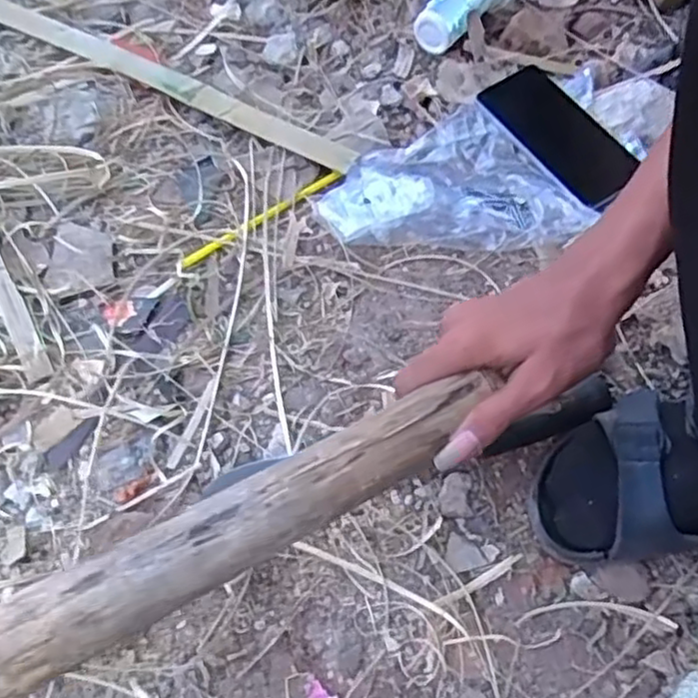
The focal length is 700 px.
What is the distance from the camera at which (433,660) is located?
1.372ft

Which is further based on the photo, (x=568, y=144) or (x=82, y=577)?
(x=568, y=144)

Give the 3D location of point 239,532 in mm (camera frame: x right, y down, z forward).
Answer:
(-51, 87, 324)

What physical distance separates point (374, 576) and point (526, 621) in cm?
10.1

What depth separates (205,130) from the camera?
0.677m

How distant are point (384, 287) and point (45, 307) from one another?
0.264 meters

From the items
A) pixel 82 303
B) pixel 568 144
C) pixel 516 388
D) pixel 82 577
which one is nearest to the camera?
pixel 82 577

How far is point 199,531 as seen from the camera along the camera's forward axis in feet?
1.049

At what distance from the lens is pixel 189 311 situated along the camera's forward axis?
1.804 feet

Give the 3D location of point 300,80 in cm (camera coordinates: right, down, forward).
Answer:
(-4.8, -26.4, 71.0)

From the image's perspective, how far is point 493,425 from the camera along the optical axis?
377 millimetres

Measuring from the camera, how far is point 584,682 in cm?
41.8

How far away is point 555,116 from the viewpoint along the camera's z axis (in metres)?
0.727

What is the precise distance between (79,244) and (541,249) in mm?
386

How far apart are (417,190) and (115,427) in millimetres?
314

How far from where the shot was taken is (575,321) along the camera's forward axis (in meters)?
0.380

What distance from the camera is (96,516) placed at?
45.9 cm

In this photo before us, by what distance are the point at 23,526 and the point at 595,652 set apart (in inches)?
14.73

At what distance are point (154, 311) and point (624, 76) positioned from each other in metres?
0.510

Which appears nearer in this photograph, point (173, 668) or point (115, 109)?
point (173, 668)

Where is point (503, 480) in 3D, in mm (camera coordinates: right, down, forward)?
(110, 95, 496)

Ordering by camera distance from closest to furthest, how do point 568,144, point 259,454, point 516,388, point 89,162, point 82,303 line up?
point 516,388, point 259,454, point 82,303, point 89,162, point 568,144

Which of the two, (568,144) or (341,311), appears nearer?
(341,311)
